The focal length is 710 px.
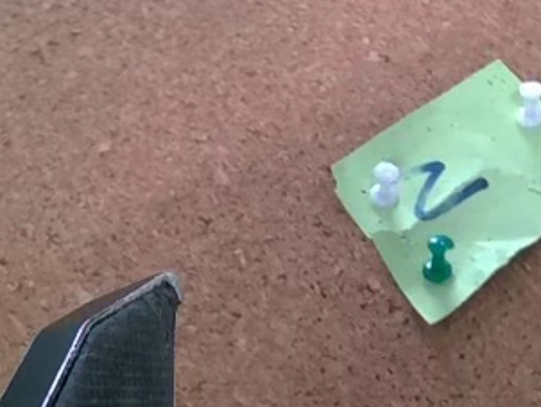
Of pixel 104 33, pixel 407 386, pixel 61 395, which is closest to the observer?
pixel 61 395

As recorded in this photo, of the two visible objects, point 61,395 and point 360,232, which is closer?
point 61,395

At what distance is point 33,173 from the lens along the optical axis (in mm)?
207

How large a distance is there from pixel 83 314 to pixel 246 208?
11.7 cm

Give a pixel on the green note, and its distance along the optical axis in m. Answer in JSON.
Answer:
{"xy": [473, 189], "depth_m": 0.202}

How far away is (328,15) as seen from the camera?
0.772 feet

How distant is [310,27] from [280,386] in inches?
4.63

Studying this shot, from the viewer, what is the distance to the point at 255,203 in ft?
0.664

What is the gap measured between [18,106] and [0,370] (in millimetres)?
79

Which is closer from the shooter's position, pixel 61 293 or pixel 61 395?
pixel 61 395

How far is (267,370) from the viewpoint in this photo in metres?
0.180

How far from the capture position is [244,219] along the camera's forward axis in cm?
20.0

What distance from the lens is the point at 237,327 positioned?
0.609 feet

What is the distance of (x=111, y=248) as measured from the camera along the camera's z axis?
0.196 metres

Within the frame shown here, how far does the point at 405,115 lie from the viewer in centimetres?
21.6

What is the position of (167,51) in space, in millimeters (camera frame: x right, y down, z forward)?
(-32, -48, 227)

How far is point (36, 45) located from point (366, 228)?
11.8 cm

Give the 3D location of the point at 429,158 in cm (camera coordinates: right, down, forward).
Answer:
(4.7, -1.3, 20.8)
